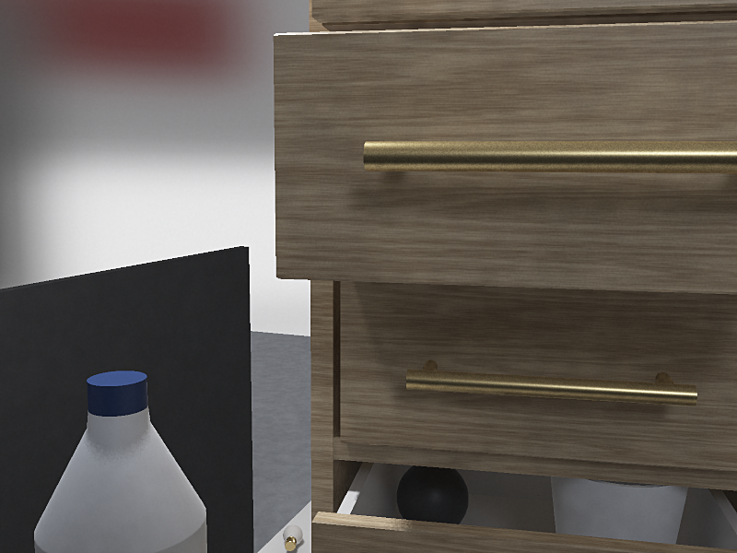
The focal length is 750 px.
the bulb at x=292, y=536 camera depth:
32.8 inches
nearer the camera, the spot at pixel x=708, y=224 or the ball at x=432, y=495:
the spot at pixel x=708, y=224
estimated 3D distance, the bulb at x=292, y=536 to the ball at x=432, y=495:
12.8 inches
viewer distance to the spot at pixel x=569, y=183:
11.6 inches
direct distance the spot at pixel x=505, y=278–the spot at pixel x=569, y=183:
1.8 inches
